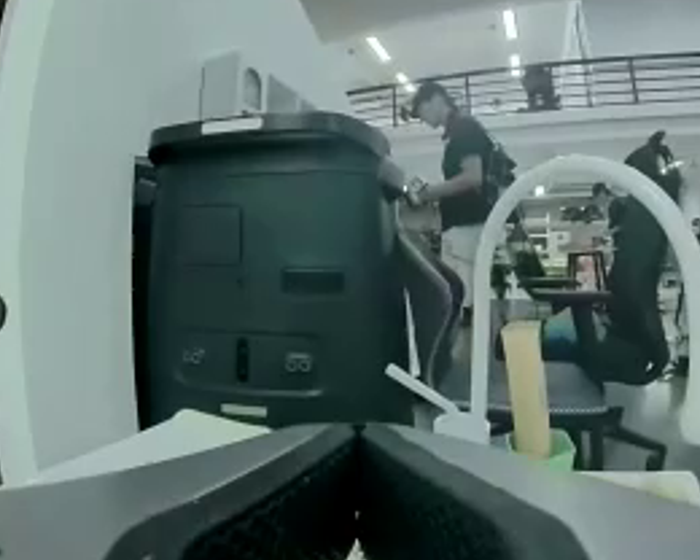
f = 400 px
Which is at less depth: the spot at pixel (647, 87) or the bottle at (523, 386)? Going with the bottle at (523, 386).
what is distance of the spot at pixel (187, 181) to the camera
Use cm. That's 82.6 cm.
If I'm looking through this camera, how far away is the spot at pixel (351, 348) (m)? Its depth is about 0.788 m.
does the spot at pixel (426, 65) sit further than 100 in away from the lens Yes
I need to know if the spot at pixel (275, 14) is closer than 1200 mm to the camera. No
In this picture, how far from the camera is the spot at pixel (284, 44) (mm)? It's roughly 2933 mm from the lens.
